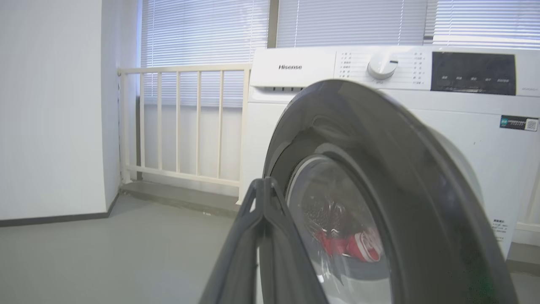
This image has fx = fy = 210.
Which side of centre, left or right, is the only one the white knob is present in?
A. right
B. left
A. right
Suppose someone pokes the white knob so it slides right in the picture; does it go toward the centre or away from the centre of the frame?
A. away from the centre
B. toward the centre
A. away from the centre
